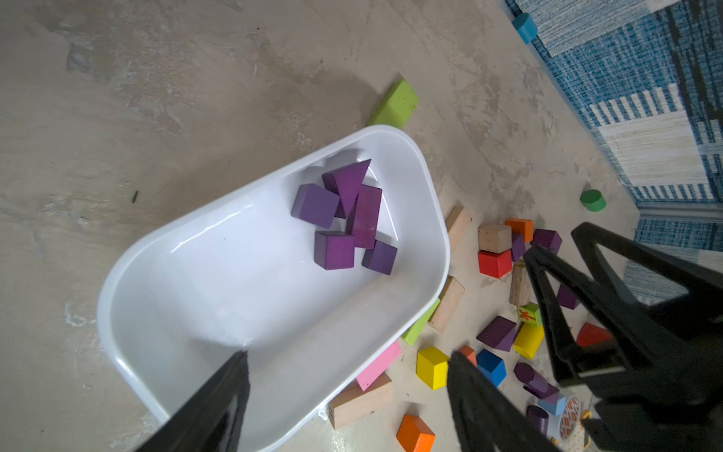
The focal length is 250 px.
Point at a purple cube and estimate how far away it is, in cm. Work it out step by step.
Position in the image: (377, 261)
Edge pixels: (365, 252), (393, 261)
Span in the image = sqrt((393 - 365)^2 + (261 - 252)^2) = 29 px
Real span: about 3.3 cm
Distance = focal length * real span / span in the image = 250 * 3.3 / 29 = 28.4 cm
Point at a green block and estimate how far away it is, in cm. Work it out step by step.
Position in the image: (400, 102)
Edge pixels: (383, 100), (409, 117)
Span in the image = sqrt((409 - 383)^2 + (117 - 100)^2) = 31 px
Real span: about 3.2 cm
Distance = focal length * real span / span in the image = 250 * 3.2 / 31 = 25.8 cm
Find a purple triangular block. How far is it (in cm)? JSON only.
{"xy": [342, 181], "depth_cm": 21.9}
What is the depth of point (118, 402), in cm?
18.8
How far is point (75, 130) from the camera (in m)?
0.17
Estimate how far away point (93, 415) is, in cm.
18.2
